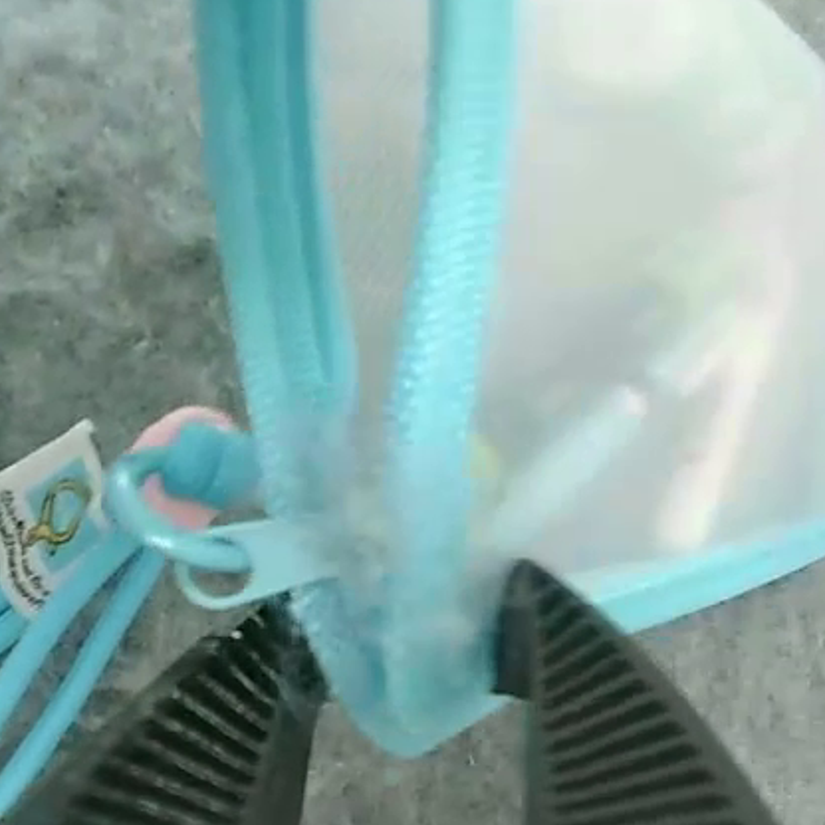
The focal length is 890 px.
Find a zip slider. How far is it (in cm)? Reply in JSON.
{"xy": [278, 546], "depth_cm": 11.0}
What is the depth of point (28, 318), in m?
0.183
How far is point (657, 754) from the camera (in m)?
0.092
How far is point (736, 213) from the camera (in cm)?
24.8
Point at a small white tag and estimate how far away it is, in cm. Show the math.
Location: (40, 510)
Edge pixels: (18, 460), (78, 558)
Size in pixels = sqrt((78 - 18)^2 + (558 - 460)^2) = 115 px
True size ≈ 2.3 cm
Depth = focal length * true size / size in pixels = 890 * 2.3 / 115 = 17.8 cm
